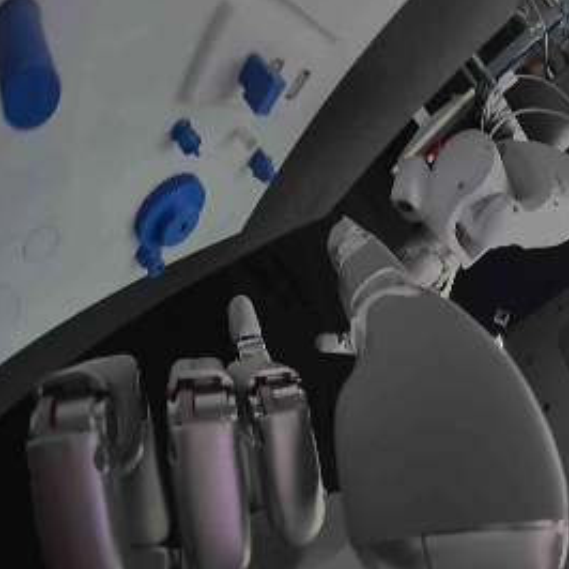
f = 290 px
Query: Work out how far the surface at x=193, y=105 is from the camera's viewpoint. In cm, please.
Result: 16.7
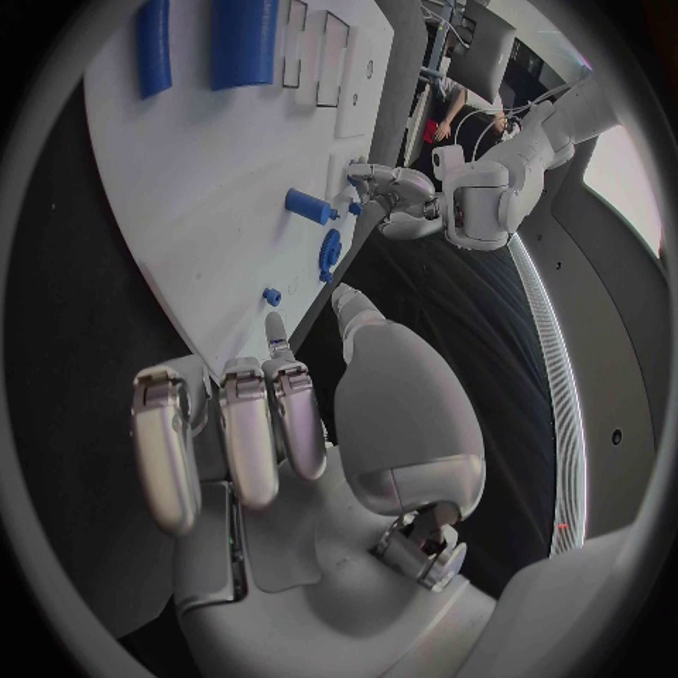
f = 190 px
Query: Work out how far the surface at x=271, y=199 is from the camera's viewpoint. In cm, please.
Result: 12.9
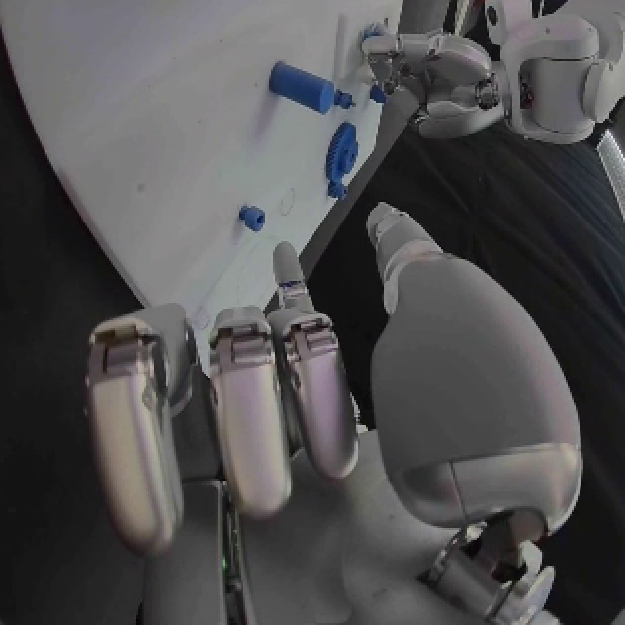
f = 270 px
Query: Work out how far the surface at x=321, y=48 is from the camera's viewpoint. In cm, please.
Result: 16.6
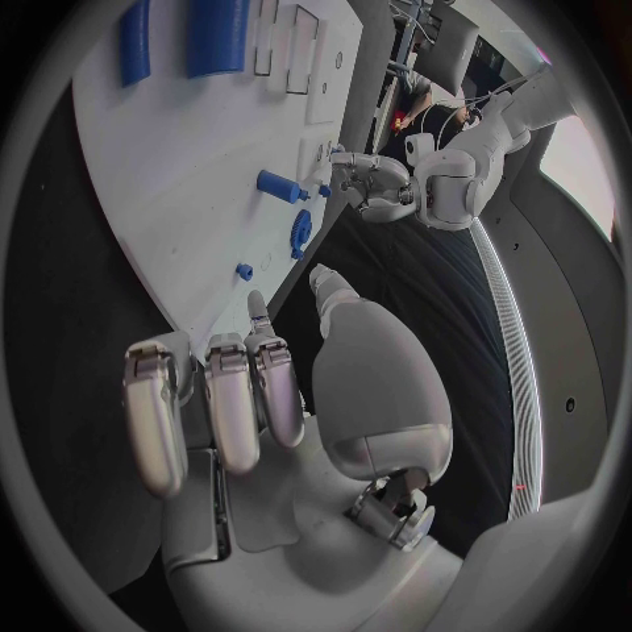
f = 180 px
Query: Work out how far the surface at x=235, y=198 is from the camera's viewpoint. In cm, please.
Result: 12.5
